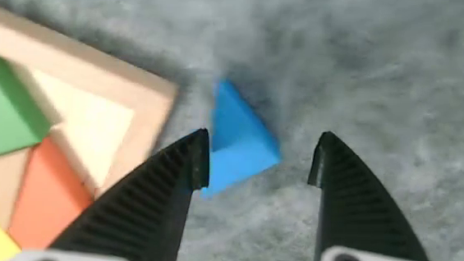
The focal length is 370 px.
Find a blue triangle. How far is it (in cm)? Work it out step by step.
Location: (245, 148)
Edge pixels: (212, 137), (279, 146)
Apparent span = sqrt((279 - 212)^2 + (146 - 137)^2) = 68 px
Physical span: about 2.3 cm
Depth = focal length * physical span / apparent span = 370 * 2.3 / 68 = 12.5 cm
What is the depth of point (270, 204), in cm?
14.5
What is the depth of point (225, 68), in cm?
11.8
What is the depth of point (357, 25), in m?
0.109
